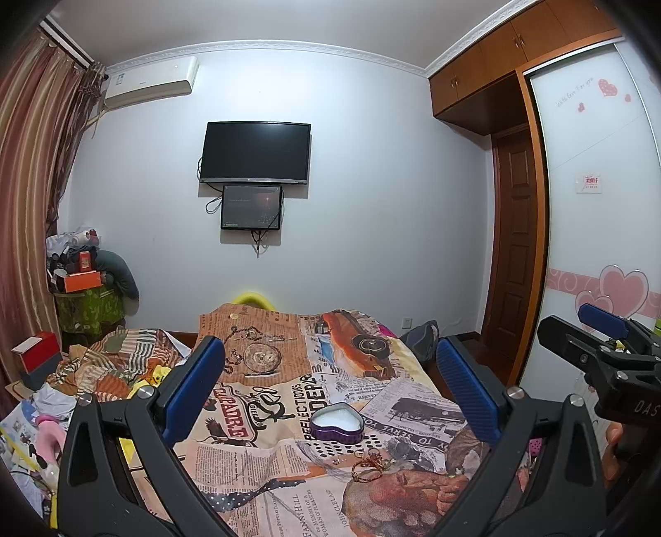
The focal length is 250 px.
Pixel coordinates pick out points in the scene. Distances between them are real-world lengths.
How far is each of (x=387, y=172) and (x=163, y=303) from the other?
191.5cm

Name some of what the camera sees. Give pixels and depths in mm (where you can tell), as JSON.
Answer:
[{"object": "dark bag", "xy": [420, 334], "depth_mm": 1752}, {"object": "purple heart-shaped tin", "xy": [336, 425], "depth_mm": 406}, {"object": "newspaper-print bedspread", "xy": [265, 412], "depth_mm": 476}, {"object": "wardrobe", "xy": [599, 205]}, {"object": "red box", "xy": [40, 350]}]

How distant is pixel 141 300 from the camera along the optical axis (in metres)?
1.483

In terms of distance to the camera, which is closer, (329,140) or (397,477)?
(397,477)

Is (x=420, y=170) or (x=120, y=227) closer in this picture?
(x=120, y=227)

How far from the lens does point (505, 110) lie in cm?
132.4

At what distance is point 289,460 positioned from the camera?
0.313 m

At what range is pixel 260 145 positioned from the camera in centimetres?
148.7

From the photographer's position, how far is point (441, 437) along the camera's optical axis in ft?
1.160

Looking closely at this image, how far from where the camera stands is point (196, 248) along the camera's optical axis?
1.552 m

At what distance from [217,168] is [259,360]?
1265 mm

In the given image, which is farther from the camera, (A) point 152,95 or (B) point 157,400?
(A) point 152,95

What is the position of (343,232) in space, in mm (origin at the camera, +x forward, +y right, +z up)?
(1765, 83, 240)

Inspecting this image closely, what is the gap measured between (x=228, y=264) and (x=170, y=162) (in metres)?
0.867

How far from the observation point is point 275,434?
1.277ft

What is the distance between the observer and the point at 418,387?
22.15 inches

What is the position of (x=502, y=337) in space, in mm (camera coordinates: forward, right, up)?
(1803, 1514, -622)

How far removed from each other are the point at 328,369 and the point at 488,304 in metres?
1.967
